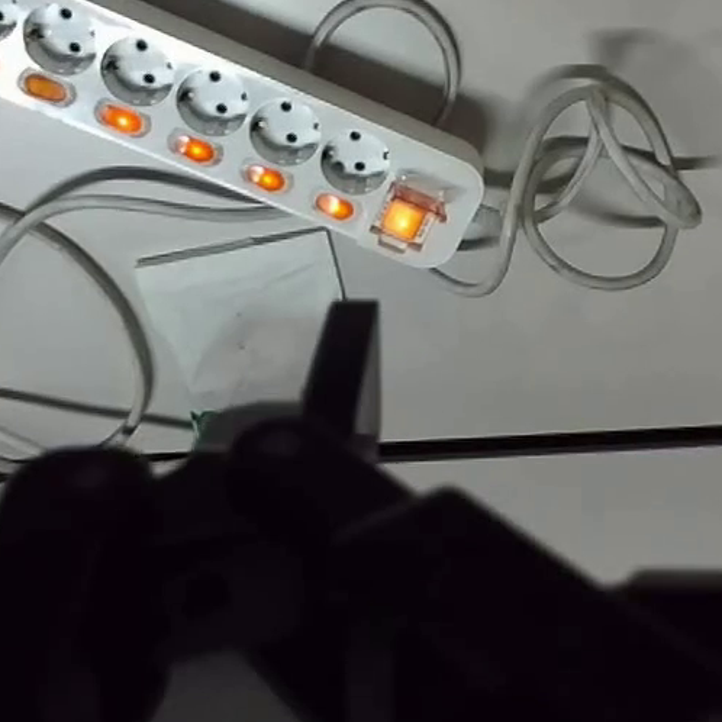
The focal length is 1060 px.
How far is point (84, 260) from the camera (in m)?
0.665
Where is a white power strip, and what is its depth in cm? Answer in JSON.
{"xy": [50, 41], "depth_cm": 57.4}
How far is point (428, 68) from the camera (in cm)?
62.4
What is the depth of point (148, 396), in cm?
72.1
